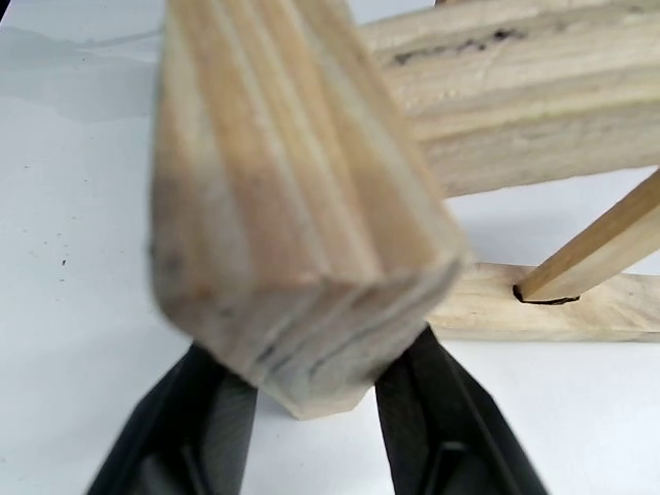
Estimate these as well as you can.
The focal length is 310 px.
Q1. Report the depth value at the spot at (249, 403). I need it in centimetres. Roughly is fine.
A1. Around 8 centimetres.

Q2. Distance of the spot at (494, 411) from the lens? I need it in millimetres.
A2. Roughly 61 millimetres.

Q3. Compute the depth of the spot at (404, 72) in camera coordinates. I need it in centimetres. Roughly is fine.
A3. Estimated at 6 centimetres.

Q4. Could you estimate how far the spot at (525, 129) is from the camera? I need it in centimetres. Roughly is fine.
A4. It's 6 centimetres away.

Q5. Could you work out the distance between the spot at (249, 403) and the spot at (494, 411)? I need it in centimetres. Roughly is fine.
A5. Best guess: 5 centimetres.

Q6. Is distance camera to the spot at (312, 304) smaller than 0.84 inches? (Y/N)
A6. N

